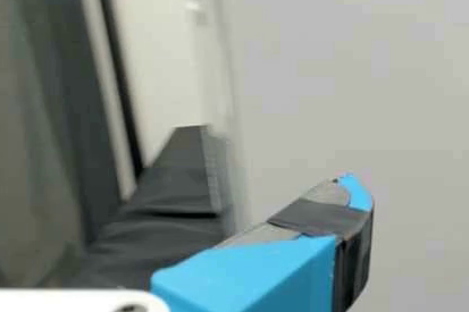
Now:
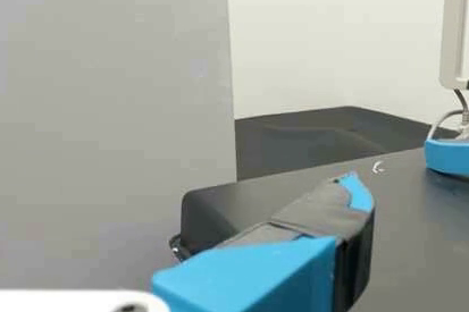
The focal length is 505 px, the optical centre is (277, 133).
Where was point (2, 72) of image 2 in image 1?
[396, 83]
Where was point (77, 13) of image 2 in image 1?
out of view
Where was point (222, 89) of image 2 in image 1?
out of view
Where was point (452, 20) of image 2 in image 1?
out of view
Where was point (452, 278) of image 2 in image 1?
out of view
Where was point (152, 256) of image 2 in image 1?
out of view
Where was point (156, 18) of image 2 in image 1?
out of view
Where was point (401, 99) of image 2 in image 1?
out of view
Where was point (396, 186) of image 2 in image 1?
out of view
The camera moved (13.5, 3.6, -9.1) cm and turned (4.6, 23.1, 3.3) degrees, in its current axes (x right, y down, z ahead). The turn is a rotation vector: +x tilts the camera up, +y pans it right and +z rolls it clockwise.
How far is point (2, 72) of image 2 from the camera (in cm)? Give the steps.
In image 1: (396, 83)
Lens distortion: too large to triangulate
Depth ~ 33.5 cm
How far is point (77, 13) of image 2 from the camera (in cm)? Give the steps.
In image 1: out of view, so can't triangulate
Depth ~ 35.2 cm
